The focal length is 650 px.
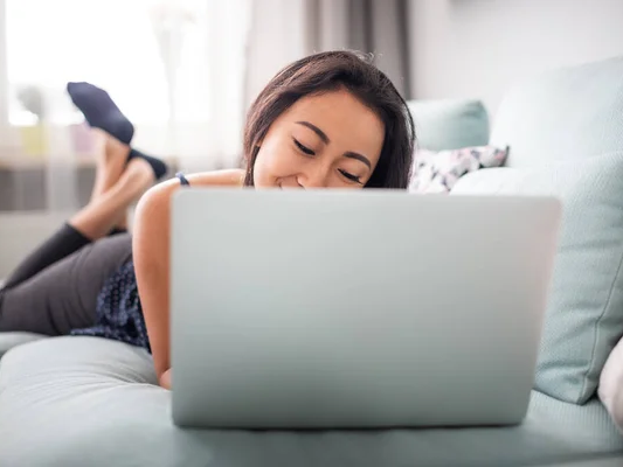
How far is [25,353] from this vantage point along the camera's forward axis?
3.94 ft

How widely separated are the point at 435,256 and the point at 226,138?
7.81 ft

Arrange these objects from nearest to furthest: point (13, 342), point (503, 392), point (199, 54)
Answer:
1. point (503, 392)
2. point (13, 342)
3. point (199, 54)

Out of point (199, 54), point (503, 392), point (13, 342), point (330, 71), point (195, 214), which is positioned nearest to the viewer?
point (195, 214)

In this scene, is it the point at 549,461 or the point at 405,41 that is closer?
the point at 549,461

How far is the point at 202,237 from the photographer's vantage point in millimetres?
566

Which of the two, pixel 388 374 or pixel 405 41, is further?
pixel 405 41

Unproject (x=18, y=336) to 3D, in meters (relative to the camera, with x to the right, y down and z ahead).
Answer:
(-0.65, 0.23, 1.44)

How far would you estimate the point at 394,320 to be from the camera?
61 cm

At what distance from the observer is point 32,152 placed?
106 inches

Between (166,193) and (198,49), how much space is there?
1868 mm

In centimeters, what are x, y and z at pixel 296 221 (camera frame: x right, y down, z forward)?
(-1, -1, 57)

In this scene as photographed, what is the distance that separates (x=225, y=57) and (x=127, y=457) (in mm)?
2432

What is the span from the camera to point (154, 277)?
3.60 ft

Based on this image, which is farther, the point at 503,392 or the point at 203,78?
the point at 203,78

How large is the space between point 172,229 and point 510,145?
106cm

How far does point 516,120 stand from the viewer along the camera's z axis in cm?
143

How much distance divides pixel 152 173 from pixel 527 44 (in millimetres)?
1266

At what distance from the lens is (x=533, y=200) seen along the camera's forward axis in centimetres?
59

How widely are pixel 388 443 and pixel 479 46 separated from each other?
6.33ft

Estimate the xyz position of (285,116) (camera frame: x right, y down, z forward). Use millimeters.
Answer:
(-43, -194, 1079)

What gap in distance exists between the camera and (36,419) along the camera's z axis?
765mm

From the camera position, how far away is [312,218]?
1.87 feet
